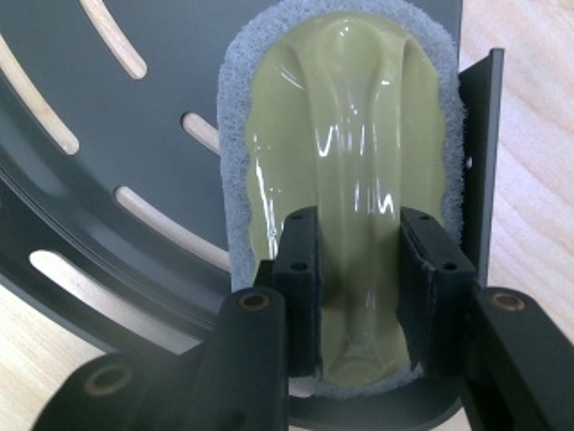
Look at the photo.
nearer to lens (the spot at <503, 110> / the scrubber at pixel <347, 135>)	the scrubber at pixel <347, 135>
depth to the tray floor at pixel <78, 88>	157 mm
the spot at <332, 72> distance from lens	88 mm
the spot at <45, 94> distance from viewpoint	159 mm
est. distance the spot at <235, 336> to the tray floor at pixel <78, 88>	137 mm
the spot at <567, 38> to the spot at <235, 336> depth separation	71 mm
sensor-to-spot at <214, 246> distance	162 mm
